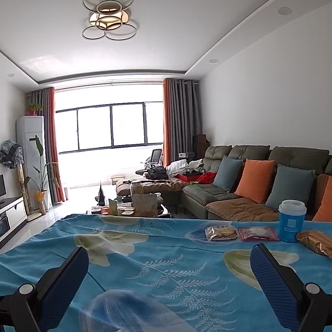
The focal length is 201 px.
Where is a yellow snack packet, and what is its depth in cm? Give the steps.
Pixel: (221, 233)
Endpoints: (205, 234), (236, 232)
Size in the image = √((236 - 205)² + (234 - 232)²) = 31 px
Physical size ≈ 6.2 cm
Distance = focal length · physical size / size in the image = 201 · 6.2 / 31 = 40.2 cm
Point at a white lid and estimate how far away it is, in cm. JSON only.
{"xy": [292, 207], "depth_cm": 32.4}
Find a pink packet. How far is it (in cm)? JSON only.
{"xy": [258, 234], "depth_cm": 36.5}
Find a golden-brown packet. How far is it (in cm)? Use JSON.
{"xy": [322, 243], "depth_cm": 26.7}
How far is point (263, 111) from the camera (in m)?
2.040
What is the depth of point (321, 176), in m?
1.126
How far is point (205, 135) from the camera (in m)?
3.483
